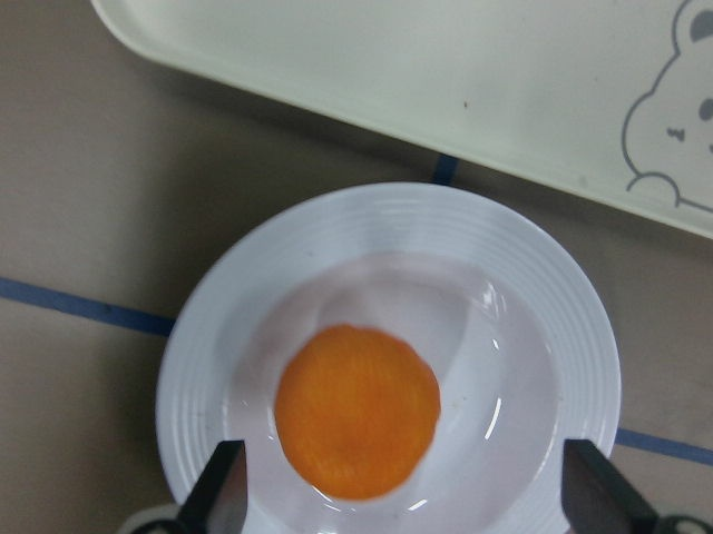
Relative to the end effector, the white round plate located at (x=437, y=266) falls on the right.
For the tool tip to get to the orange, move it 1.1 cm to the left, 3.3 cm down and 6.6 cm forward.
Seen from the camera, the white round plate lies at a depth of 25.2 cm.
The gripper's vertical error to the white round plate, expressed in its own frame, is 4.9 cm up.
